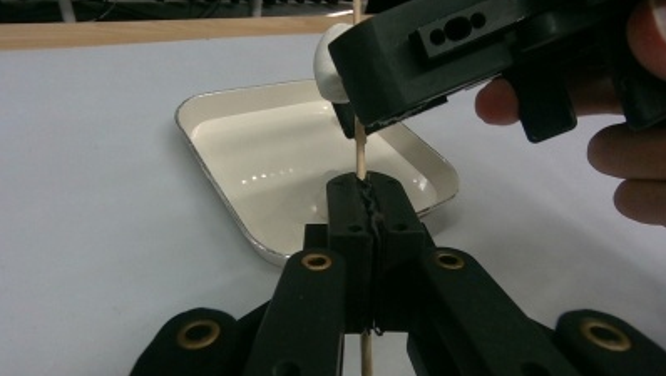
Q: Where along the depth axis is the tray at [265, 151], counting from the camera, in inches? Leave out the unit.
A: 9.8
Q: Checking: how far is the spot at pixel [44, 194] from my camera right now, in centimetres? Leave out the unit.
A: 18.8
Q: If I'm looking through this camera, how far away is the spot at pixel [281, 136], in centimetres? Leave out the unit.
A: 26.4
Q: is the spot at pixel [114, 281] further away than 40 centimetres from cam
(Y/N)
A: N
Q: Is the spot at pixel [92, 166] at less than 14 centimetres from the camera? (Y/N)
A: N
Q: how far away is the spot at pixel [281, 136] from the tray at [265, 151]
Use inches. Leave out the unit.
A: 0.9
